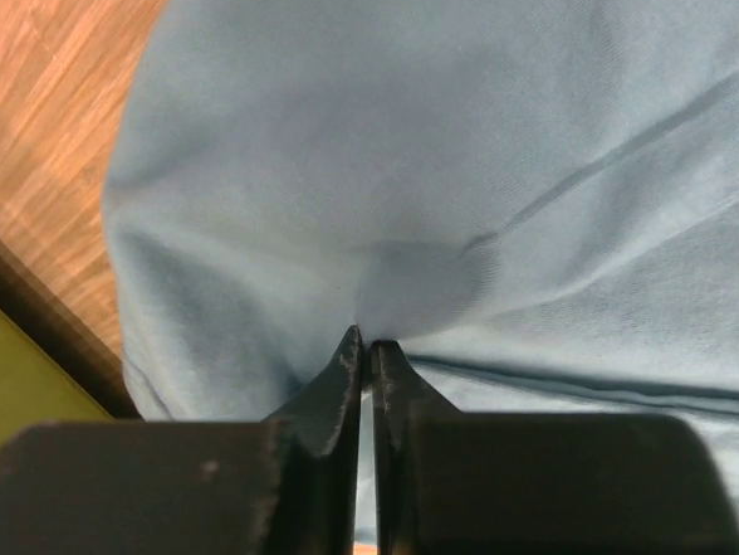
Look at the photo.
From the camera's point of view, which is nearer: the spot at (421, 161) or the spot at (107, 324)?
The spot at (421, 161)
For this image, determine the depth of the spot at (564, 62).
10.7 cm
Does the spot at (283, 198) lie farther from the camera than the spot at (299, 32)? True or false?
True
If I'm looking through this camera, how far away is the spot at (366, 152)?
13.2 cm
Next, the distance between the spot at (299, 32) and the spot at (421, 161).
4.4 cm
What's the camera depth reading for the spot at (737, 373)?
12.8 cm
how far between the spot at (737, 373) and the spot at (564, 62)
9.4 cm
